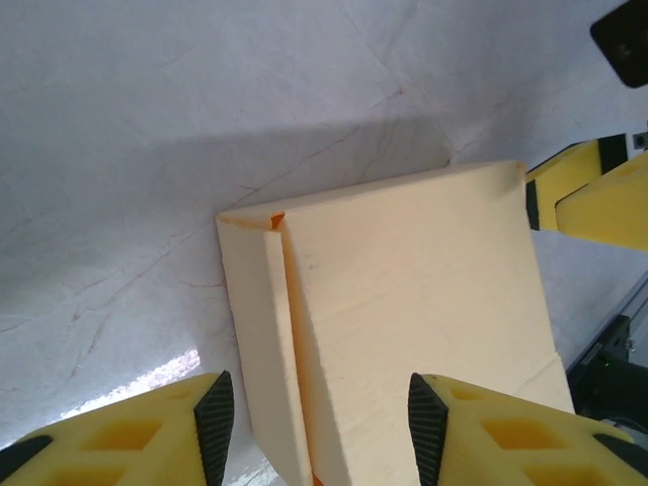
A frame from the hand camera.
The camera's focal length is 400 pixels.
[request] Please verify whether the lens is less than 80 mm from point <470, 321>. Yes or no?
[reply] no
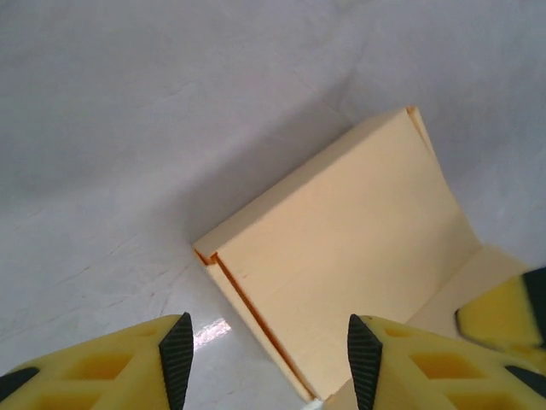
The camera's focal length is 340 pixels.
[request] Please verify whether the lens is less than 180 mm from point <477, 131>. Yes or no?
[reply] no
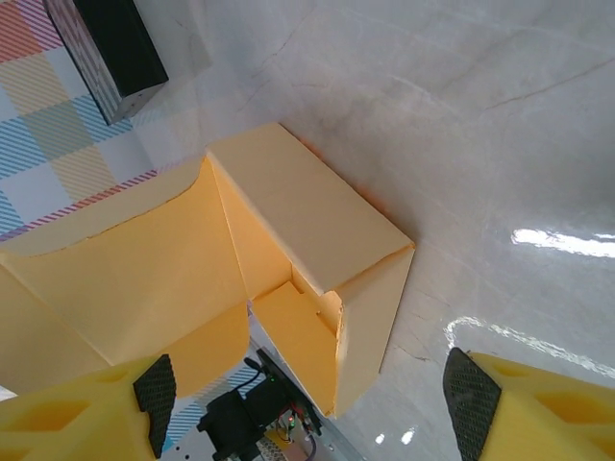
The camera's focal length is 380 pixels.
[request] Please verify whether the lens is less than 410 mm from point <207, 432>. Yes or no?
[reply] no
